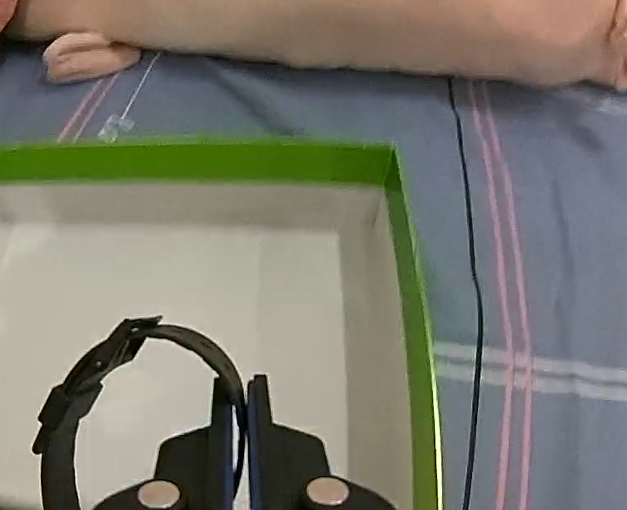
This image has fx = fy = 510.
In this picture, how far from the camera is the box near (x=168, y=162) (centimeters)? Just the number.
28.7
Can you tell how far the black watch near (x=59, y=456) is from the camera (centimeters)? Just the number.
10.2
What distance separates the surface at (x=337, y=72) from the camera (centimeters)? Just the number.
44.0
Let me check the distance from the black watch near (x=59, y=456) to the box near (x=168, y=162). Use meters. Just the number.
0.213
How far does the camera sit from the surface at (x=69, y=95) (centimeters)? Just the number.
41.0
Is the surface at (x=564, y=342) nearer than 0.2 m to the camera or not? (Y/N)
N
